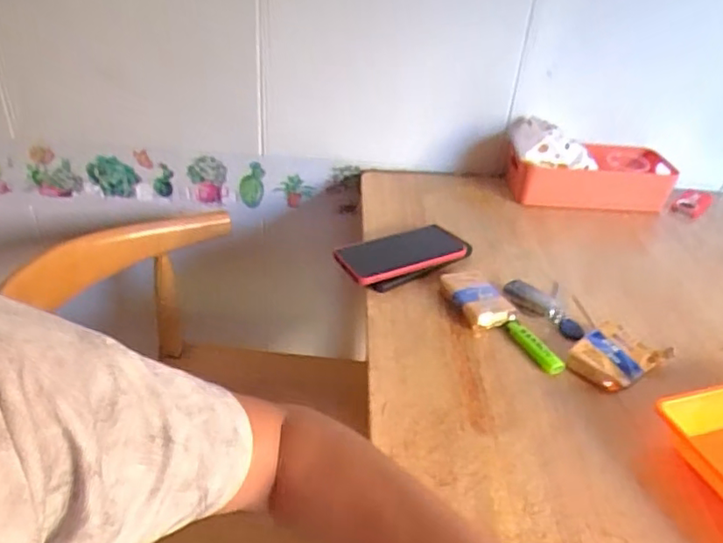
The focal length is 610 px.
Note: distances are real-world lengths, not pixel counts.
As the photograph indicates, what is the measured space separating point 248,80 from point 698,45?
2.097 ft

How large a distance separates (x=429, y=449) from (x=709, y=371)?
332 mm

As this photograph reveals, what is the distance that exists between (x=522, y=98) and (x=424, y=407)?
61.6 cm

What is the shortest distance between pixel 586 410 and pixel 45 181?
801 mm

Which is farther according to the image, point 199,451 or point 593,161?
point 593,161

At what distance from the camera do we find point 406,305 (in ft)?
2.208

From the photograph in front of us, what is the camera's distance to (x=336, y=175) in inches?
36.63

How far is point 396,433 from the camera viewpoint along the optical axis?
53.4 centimetres

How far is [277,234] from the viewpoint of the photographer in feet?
3.168

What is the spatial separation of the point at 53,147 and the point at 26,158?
44mm

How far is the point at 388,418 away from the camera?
0.543 m

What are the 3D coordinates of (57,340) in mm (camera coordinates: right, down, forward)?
(-134, 30, 266)

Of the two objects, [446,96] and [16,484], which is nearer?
[16,484]

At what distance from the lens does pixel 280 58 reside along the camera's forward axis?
0.909 meters

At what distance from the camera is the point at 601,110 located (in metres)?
0.992

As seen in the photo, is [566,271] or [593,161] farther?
[593,161]

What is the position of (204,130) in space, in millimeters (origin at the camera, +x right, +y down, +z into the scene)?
(-218, -195, 842)

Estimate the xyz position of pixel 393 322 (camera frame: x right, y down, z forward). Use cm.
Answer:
(3.4, 5.5, 64.8)

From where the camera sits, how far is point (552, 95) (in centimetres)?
94.5

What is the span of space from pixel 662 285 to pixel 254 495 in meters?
0.578

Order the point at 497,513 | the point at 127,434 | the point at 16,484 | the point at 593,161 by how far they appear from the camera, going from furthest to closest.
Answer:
the point at 593,161, the point at 497,513, the point at 127,434, the point at 16,484

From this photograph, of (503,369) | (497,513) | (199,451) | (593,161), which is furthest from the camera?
(593,161)

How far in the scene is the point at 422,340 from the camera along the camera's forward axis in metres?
0.634
